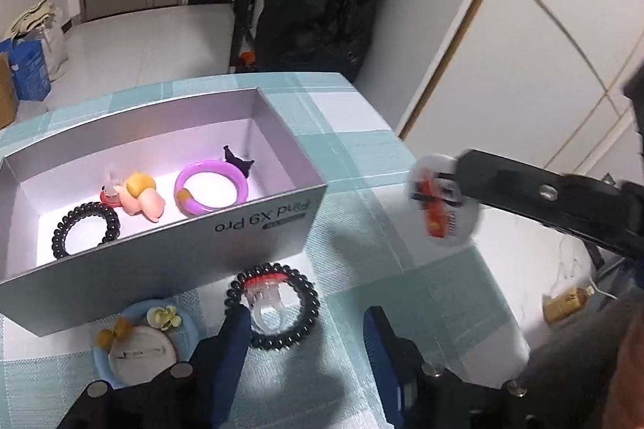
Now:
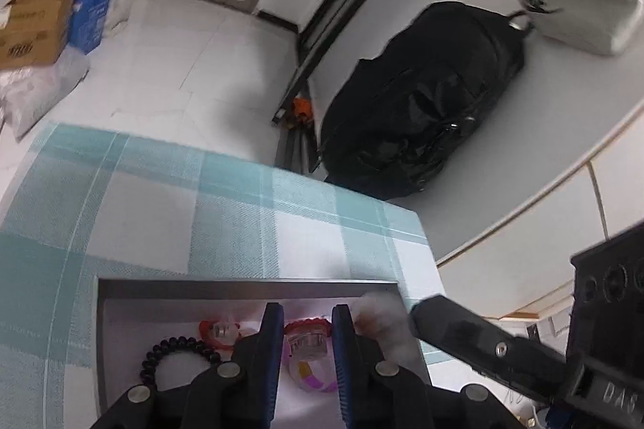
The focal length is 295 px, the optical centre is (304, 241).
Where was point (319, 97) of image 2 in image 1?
hidden
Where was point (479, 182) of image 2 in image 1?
[407, 32]
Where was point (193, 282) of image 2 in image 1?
[62, 138]
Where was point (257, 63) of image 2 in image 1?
[201, 40]
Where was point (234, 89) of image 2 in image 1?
[185, 69]
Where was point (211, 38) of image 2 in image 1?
[151, 39]
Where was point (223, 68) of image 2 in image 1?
[170, 57]
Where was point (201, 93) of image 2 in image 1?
hidden
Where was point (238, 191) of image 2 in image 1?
[140, 104]
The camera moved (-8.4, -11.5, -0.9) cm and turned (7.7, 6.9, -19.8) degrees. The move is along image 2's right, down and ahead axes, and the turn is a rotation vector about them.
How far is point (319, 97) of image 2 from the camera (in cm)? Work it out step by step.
Same point in image 1: hidden, so can't triangulate
Depth ≈ 113.5 cm
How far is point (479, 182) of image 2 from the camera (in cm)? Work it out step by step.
Same point in image 1: (407, 32)
Lens distortion: too large to triangulate
Depth ≈ 42.9 cm
